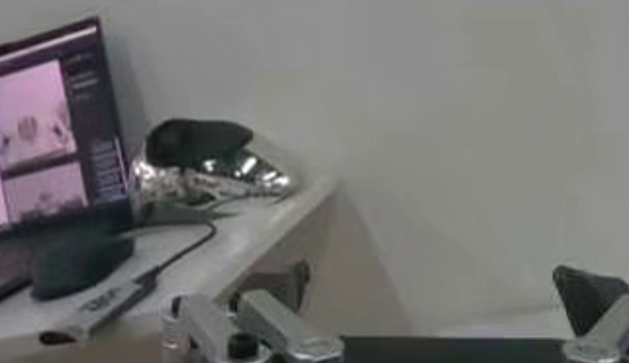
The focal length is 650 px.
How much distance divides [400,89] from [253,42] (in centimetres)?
19.0

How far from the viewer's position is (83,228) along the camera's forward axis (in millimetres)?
838

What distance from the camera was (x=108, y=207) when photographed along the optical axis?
2.789 ft

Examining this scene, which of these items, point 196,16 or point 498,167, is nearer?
point 498,167

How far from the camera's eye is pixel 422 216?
2.523 ft

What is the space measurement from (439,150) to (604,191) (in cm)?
19.2

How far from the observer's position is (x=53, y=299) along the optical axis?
590mm

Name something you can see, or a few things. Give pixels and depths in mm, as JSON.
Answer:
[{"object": "laptop", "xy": [0, 138], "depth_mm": 900}]

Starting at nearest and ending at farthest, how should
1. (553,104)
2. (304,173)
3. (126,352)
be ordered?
(553,104), (304,173), (126,352)

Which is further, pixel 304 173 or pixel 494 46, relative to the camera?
pixel 304 173

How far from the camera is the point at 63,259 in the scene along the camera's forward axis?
59.8 cm

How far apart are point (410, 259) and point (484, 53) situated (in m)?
0.264

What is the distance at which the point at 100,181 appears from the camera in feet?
2.793

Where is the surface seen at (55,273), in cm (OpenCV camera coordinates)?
(-21.4, 7.5, 59.0)

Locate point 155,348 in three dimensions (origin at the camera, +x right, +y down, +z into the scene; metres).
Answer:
(-0.212, 0.225, 0.951)

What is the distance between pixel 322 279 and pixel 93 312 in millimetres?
392

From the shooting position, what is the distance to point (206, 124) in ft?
2.552

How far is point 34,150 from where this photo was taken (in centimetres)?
88.3
